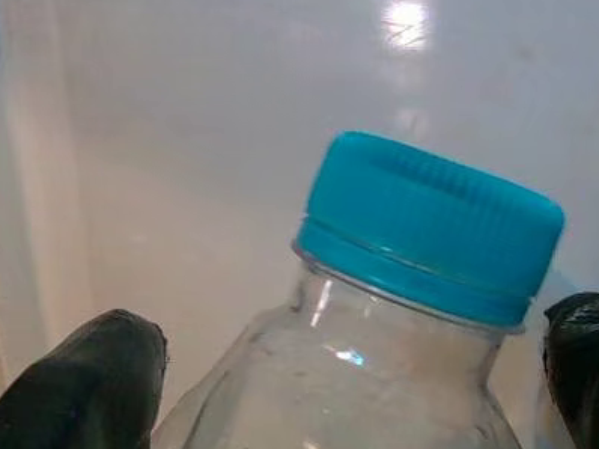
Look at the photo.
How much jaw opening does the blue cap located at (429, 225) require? approximately 0.7 in
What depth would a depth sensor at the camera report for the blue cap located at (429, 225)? approximately 2.9 in
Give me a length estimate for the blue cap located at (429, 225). approximately 1.3 in
